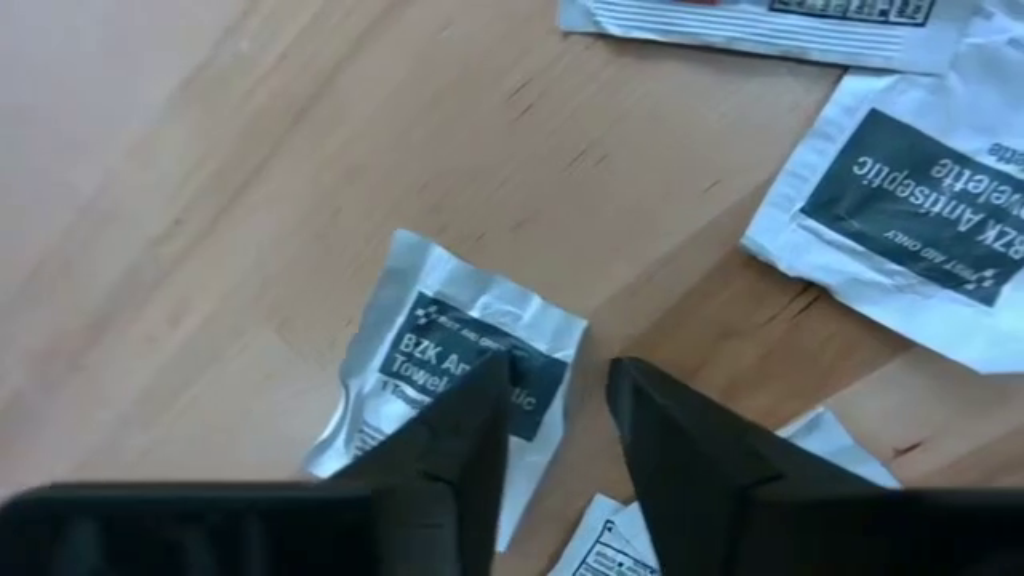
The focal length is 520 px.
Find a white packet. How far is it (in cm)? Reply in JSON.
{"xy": [898, 34], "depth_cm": 8.3}
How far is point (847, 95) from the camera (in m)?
0.086
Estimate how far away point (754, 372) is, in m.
0.102
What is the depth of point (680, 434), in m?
0.071
